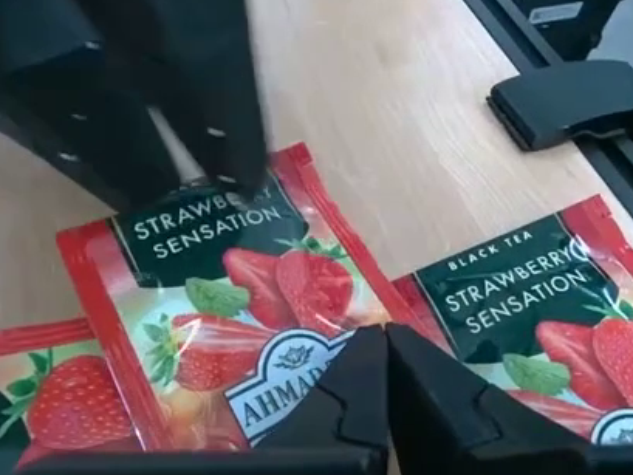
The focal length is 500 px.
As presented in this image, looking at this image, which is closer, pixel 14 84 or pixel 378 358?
pixel 378 358

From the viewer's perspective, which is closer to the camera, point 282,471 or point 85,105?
point 282,471

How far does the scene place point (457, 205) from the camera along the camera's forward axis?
13.4cm

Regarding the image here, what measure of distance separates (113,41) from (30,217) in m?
0.054

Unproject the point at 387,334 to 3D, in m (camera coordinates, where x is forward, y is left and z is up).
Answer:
(0.098, -0.014, -0.019)

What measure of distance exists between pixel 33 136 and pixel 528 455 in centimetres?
13.5

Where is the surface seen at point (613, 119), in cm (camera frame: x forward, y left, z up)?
(14.6, -8.9, 3.5)

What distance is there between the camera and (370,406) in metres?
0.068

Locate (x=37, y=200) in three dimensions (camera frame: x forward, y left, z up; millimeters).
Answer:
(133, 73, 10)

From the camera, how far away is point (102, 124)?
0.450 feet

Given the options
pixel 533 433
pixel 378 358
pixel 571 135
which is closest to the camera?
pixel 533 433

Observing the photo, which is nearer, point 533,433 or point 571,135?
point 533,433

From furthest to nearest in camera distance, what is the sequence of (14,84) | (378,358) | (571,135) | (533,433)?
(571,135) → (14,84) → (378,358) → (533,433)

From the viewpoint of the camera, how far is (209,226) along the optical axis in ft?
0.425

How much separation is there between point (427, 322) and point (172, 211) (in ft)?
0.232

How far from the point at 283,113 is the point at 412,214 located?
5.1 cm

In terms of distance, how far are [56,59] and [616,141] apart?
0.519 ft

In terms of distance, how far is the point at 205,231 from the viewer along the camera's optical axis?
12.9 centimetres

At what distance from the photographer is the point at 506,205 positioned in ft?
0.439

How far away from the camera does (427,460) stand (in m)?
0.073

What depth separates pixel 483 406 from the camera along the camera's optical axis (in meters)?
0.067

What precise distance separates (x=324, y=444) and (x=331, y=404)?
11mm

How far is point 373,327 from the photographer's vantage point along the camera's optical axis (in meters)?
0.103
